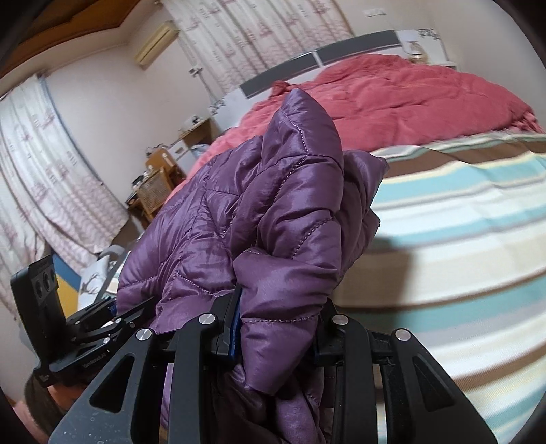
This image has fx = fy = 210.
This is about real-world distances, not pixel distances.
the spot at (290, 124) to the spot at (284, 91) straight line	198.5 centimeters
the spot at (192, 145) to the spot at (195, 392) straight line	265.4 centimeters
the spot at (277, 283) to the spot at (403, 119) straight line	63.0 centimeters
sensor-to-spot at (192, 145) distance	228.3 centimeters
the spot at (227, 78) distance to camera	194.9 centimeters
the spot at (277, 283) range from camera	8.0 centimeters
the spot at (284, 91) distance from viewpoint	166.8 centimeters
